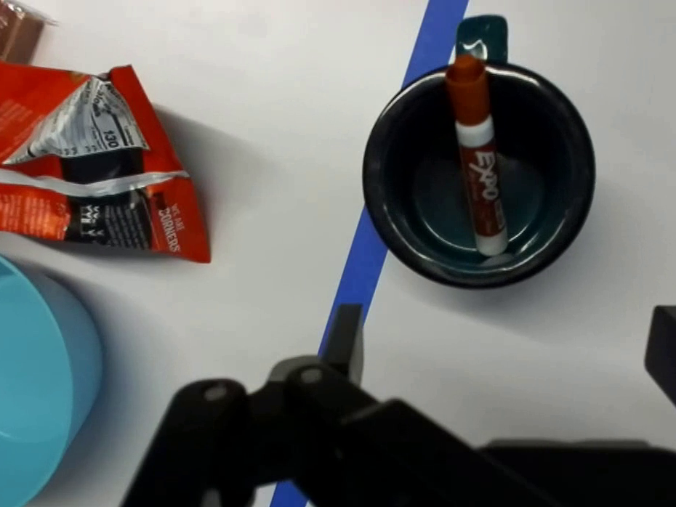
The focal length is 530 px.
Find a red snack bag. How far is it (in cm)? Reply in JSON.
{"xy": [0, 131], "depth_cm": 29.8}
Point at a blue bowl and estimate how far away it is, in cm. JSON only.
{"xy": [75, 349], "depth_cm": 32.7}
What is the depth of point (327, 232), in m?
0.348
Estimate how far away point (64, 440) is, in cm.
31.8
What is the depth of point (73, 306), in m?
0.351
